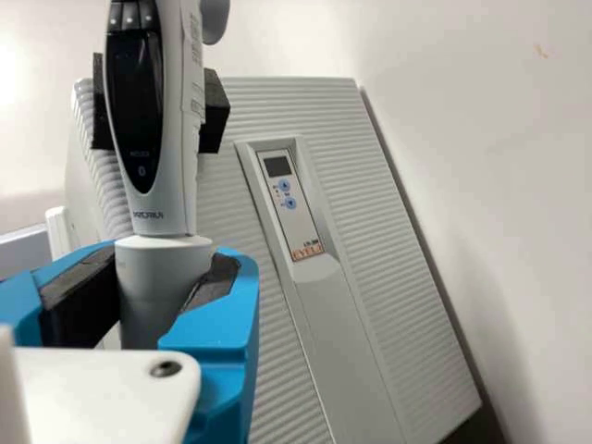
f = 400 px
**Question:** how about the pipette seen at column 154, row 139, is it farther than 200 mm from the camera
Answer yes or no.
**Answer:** No

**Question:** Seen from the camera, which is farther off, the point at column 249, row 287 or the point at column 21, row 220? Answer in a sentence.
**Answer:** The point at column 21, row 220 is the more distant one.

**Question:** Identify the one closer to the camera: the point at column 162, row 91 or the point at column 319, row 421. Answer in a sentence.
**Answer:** I'd say the point at column 162, row 91.

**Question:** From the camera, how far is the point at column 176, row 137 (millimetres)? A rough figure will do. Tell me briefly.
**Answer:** 108 mm, roughly.

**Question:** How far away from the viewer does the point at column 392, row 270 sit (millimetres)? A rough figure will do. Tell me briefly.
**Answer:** Around 421 mm.

